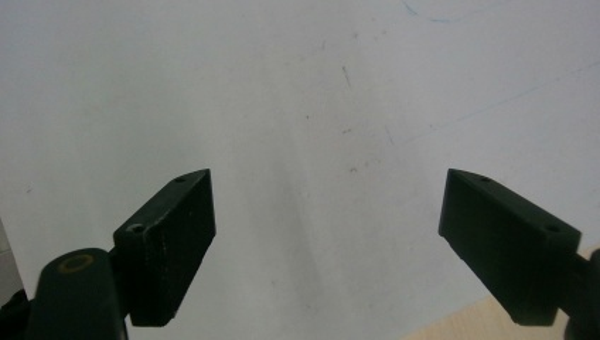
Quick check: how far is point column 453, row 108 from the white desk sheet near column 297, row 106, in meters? 0.114 m
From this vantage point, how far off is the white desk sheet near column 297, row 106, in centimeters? 21.1 cm
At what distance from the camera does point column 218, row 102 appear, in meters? 0.205 m
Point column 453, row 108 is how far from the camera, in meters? 0.224 m
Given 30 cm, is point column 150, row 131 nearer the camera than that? yep
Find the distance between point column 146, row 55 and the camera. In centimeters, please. 20.3 cm
